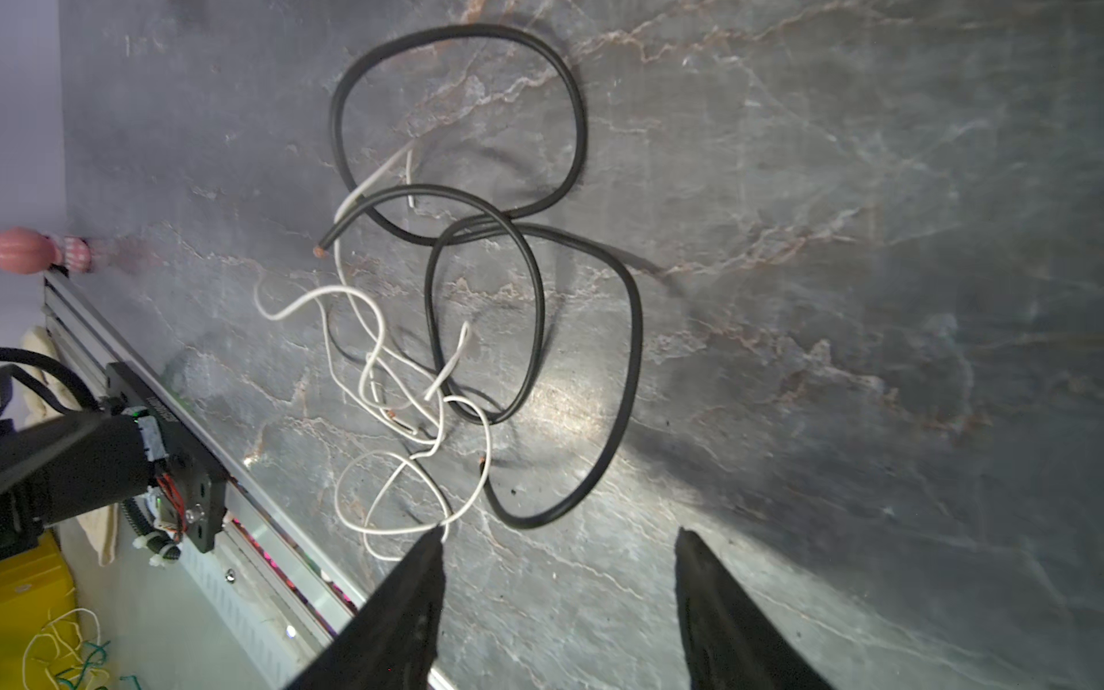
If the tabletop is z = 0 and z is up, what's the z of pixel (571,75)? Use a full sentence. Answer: Measured up from the tabletop, pixel (571,75) is at 0.0 cm.
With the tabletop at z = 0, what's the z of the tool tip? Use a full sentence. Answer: To bring its tips level with the tabletop, the hand must descend 4.6 cm.
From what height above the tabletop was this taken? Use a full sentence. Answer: The lens's height over the tabletop is 12.4 cm.
